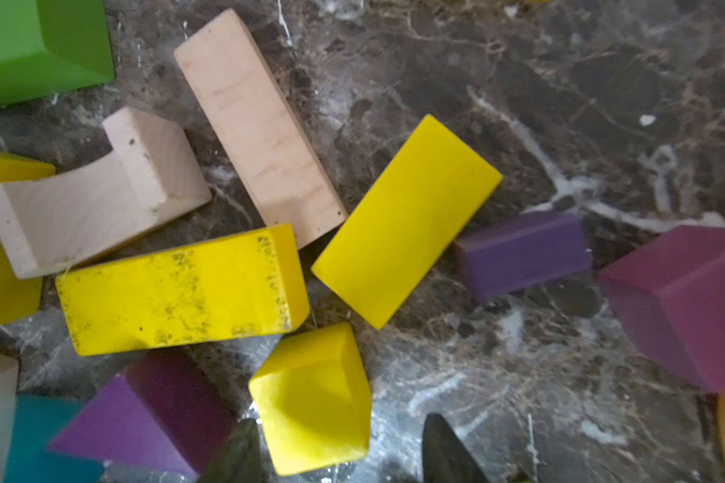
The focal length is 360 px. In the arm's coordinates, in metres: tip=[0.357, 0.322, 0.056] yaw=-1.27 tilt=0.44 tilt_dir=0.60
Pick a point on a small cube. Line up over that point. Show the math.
Small cube: pixel (311, 398)
Going straight down, the gripper lands at: (347, 413)
Gap right in the image: about -0.010 m
Gap up in the image: about 0.004 m
Image right, in the arm's axes = (cos(yaw), sin(yaw)) = (cos(-1.27), sin(-1.27)) = (0.296, -0.955)
Image up, in the arm's axes = (-sin(yaw), cos(yaw)) = (0.955, 0.296)
Move = gap right * image right + gap up * image up = -0.010 * (0.296, -0.955) + 0.004 * (0.955, 0.296) = (0.001, 0.011) m
New position = tip + move = (0.357, 0.322) + (0.001, 0.011) = (0.358, 0.333) m
Length of the move = sqrt(0.001^2 + 0.011^2) = 0.011 m
Lined up before moving (within 0.02 m)? 0.011 < 0.02, so yes
